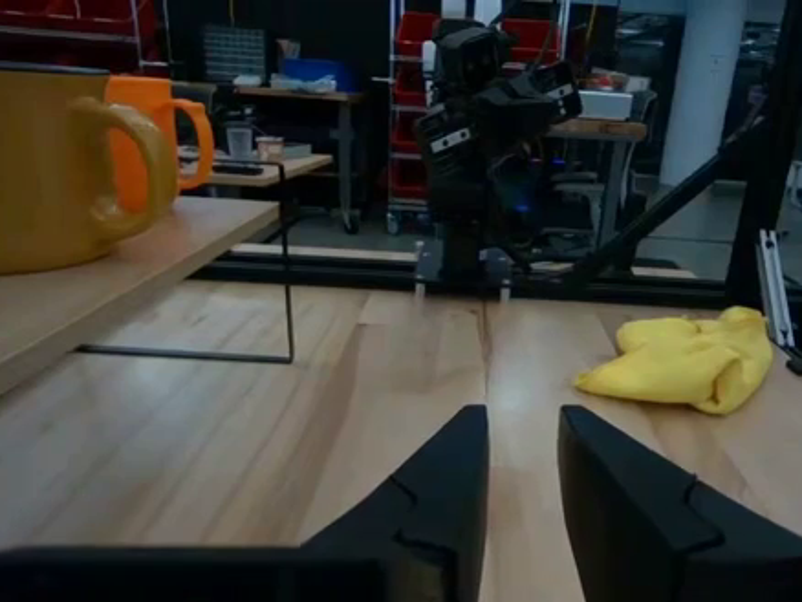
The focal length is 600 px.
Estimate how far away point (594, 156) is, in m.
3.001
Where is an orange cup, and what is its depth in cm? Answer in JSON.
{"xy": [140, 92], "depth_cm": 41.3}
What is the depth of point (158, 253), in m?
0.342
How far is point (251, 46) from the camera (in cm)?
376.3
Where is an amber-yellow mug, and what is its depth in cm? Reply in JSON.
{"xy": [6, 209], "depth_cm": 27.8}
